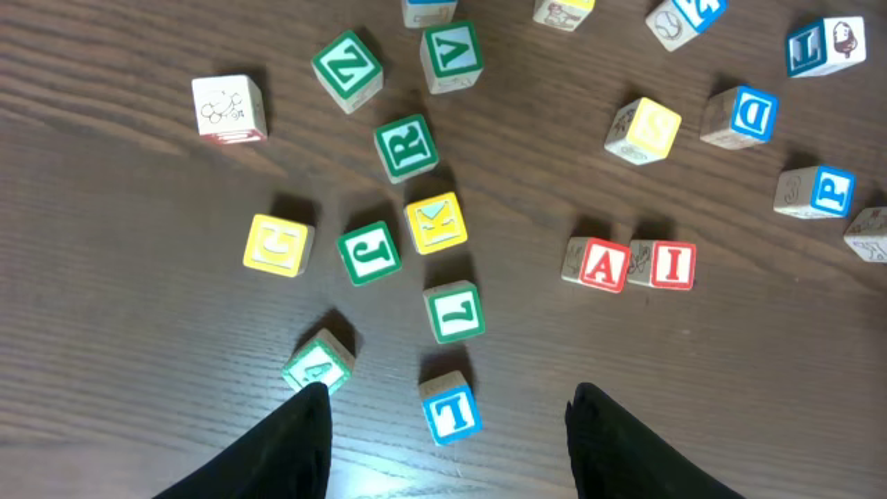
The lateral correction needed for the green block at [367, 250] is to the left.
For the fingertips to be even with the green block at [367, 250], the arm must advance 16 cm.
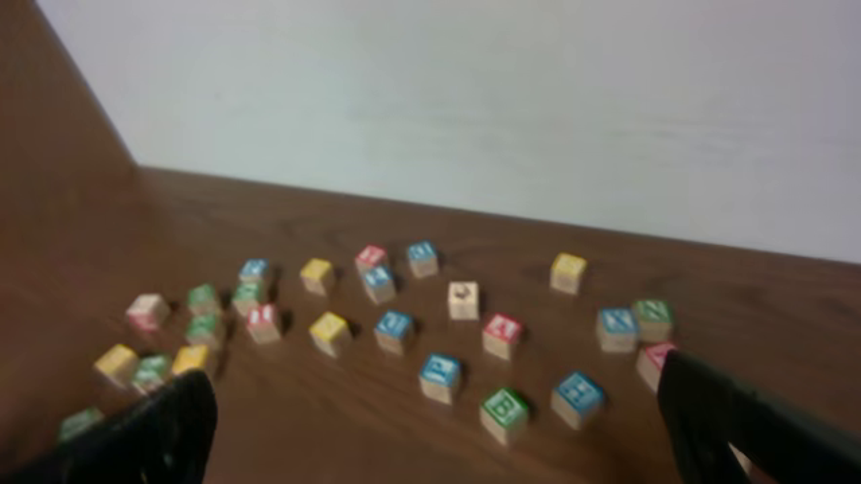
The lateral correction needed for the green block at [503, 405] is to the right.
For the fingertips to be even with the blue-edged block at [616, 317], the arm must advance 29 cm.
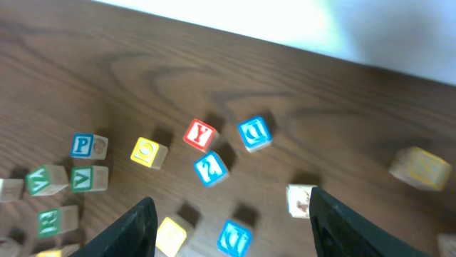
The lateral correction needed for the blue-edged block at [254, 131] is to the right.
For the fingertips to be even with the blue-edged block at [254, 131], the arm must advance 17 cm.
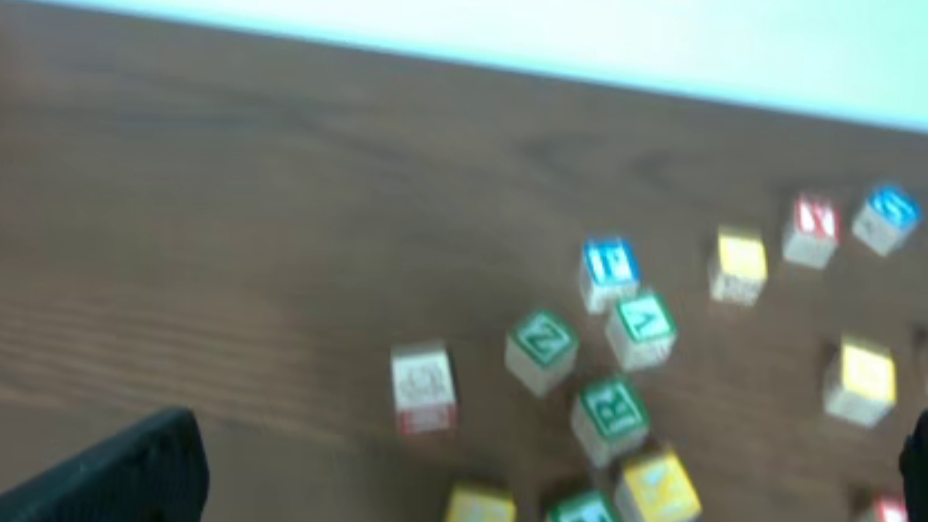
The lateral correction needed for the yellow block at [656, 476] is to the right.
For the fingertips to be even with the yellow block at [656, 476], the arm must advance 19 cm.
